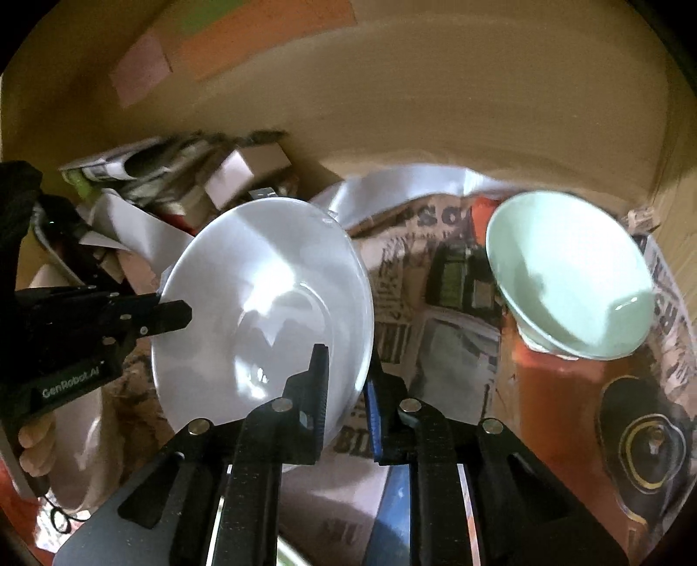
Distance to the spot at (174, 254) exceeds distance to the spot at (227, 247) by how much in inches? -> Approx. 4.2 inches.
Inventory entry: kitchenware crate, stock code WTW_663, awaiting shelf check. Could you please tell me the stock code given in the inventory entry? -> The stock code is WTW_663.
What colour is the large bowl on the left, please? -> The large bowl on the left is white.
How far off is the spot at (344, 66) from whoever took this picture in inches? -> Approx. 7.2 inches.
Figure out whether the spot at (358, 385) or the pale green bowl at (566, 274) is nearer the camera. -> The spot at (358, 385).
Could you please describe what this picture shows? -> A black gripper reaches towards a glossy white bowl in a space lined with printed newspaper, with a smaller pale green bowl to the right and another black gripper device held by a hand at the left.
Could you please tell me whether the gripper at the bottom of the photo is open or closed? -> The gripper's jaws look slightly open, with the rim of a bowl between them.
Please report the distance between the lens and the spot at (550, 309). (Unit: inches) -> Approx. 6.2 inches.
